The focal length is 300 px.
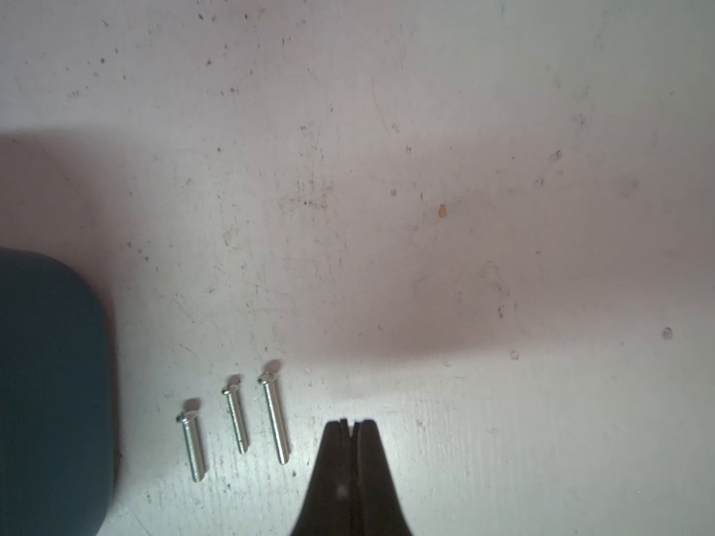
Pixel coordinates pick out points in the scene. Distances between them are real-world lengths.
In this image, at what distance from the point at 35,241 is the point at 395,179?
18.8 centimetres

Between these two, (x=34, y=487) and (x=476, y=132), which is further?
(x=476, y=132)

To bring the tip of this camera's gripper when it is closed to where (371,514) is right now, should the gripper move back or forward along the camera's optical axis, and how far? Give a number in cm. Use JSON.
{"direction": "back", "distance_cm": 3.5}

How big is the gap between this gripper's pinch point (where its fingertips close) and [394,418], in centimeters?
6.5

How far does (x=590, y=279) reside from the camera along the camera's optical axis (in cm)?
15.6

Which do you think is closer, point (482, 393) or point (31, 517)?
point (31, 517)

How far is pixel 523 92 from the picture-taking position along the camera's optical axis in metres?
0.16

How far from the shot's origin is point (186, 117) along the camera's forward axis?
156 millimetres

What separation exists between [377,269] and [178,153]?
11.7cm

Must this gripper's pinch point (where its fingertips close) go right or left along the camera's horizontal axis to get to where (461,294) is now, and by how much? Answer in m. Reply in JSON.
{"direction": "right", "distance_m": 0.053}

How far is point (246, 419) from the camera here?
0.15m

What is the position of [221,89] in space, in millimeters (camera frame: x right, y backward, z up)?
(-71, -157, 87)

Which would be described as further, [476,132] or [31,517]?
[476,132]

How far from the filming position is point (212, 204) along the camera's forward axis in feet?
0.51

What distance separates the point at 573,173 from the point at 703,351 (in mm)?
109

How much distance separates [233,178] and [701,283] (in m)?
0.25

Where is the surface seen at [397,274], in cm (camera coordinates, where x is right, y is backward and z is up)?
(2.0, -15.5, -0.3)

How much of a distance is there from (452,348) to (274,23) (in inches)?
7.23

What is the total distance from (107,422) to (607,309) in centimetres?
25.3

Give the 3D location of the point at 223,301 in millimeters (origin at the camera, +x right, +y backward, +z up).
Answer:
(-69, -154, -16)

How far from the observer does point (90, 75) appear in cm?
15.6

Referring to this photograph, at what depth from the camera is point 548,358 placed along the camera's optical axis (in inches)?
6.11

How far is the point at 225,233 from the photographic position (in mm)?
155

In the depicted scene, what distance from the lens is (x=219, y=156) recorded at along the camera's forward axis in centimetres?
15.6

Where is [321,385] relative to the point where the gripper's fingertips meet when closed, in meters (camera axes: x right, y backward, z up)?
(-0.019, -0.059, -0.006)
